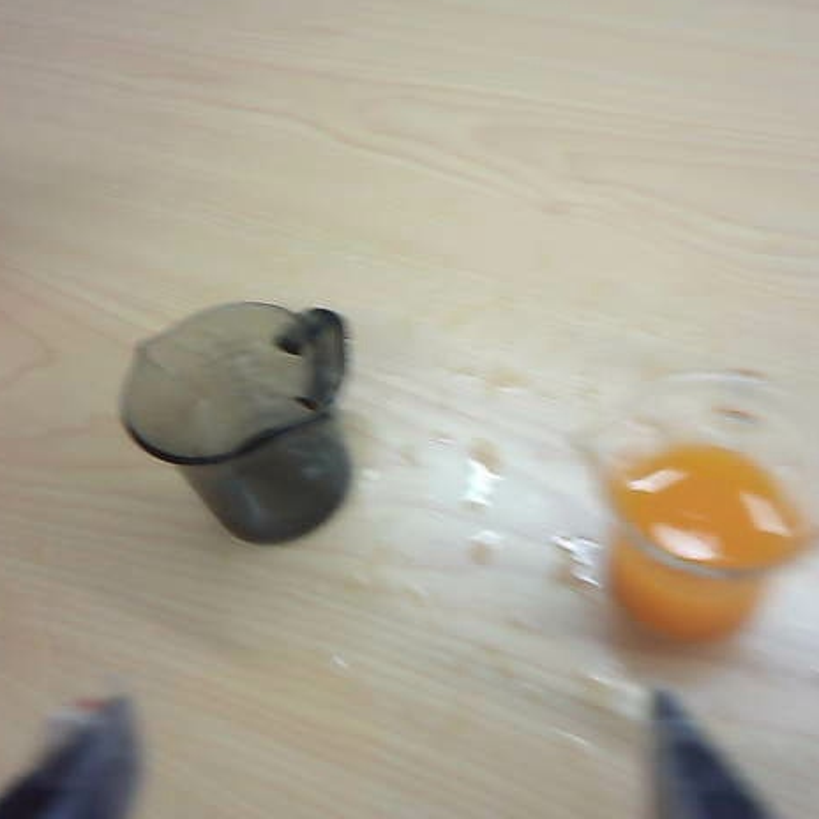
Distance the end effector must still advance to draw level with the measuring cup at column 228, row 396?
14.7 centimeters
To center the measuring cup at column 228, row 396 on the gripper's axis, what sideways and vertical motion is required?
6.8 centimeters left and 4.8 centimeters down
